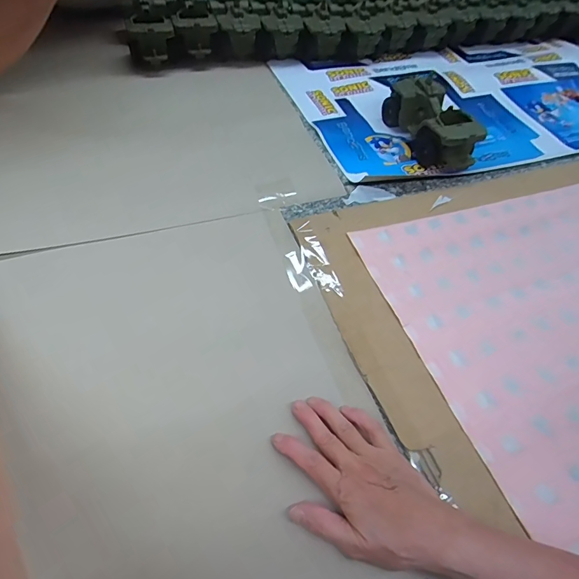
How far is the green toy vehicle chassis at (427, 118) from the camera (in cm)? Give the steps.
Opposite edges: (392, 84), (472, 165)
True span: about 17.5 cm
Span in pixels = sqrt((472 - 392)^2 + (165 - 84)^2) = 114 px
Focal length: about 410 px
Distance from the camera = focal length * true span / span in pixels = 410 * 17.5 / 114 = 62.9 cm
